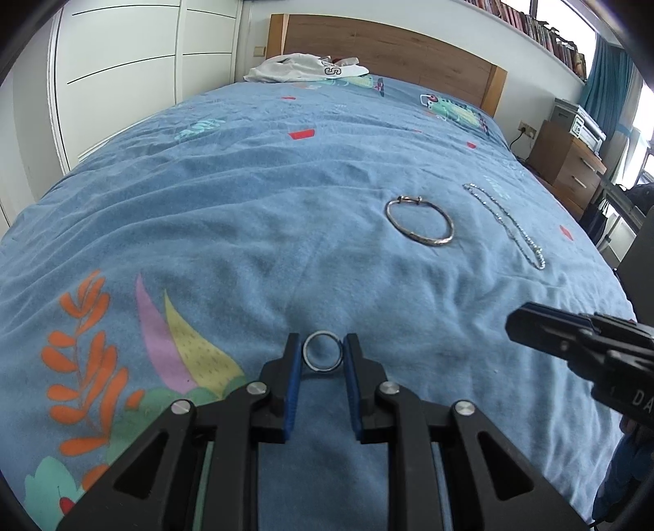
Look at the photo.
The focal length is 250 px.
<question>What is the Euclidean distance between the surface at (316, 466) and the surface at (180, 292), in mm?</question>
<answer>118</answer>
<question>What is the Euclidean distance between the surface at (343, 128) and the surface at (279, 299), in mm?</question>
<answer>348</answer>
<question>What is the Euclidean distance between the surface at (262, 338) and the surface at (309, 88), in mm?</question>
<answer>988</answer>
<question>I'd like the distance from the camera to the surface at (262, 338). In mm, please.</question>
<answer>124</answer>
